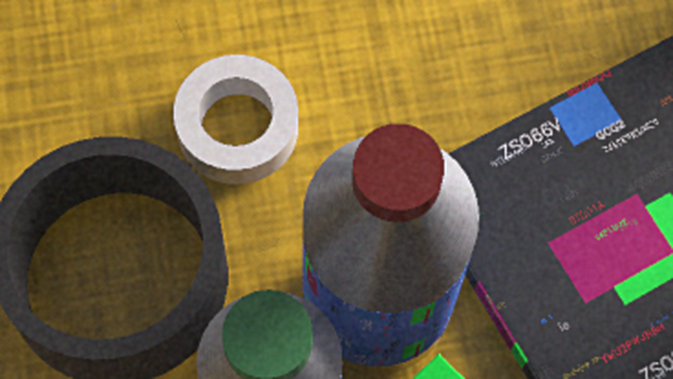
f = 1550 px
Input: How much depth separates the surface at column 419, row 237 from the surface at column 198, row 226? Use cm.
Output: 13.0 centimeters
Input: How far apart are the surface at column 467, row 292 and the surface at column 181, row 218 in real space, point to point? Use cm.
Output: 12.7 centimeters
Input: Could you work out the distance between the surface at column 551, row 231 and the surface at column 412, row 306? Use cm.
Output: 12.6 centimeters
